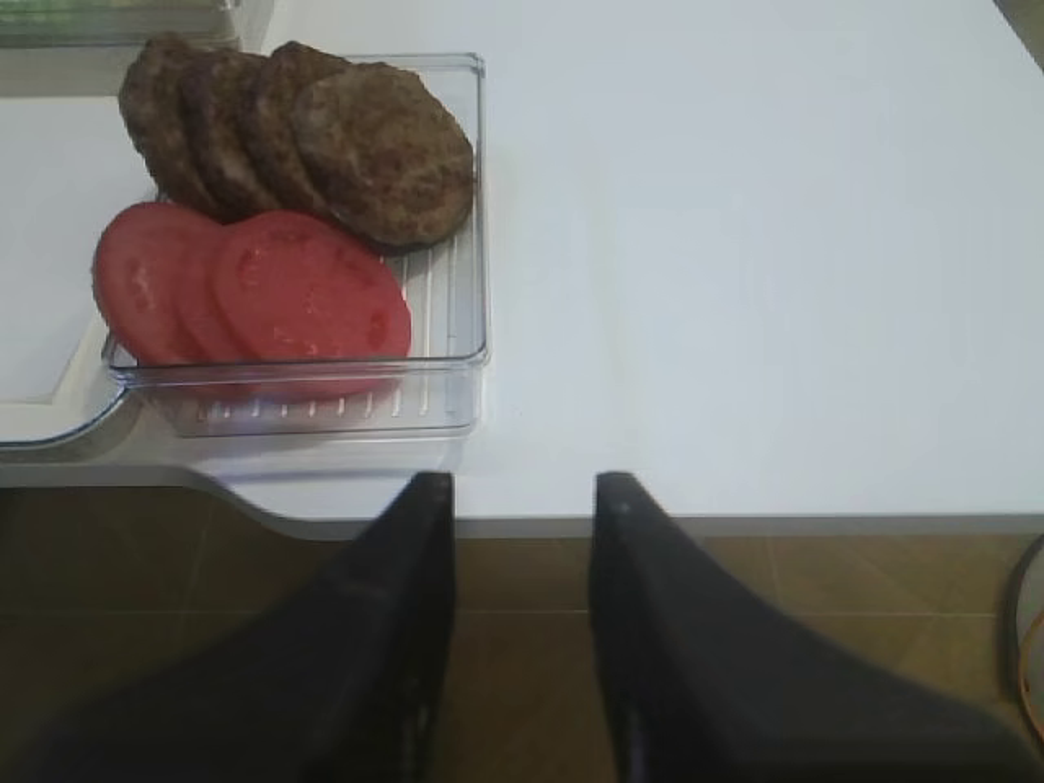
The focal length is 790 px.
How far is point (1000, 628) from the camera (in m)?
1.12
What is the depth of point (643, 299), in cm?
36.0
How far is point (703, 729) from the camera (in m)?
0.06
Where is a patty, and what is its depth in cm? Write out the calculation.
Position in the image: (389, 159)
Edges: (339, 73), (438, 240)
Size in pixels = √((438 − 339)² + (240 − 73)²) = 194 px
True size ≈ 8.3 cm
Depth = focal length × true size / size in pixels = 790 × 8.3 / 194 = 33.8 cm
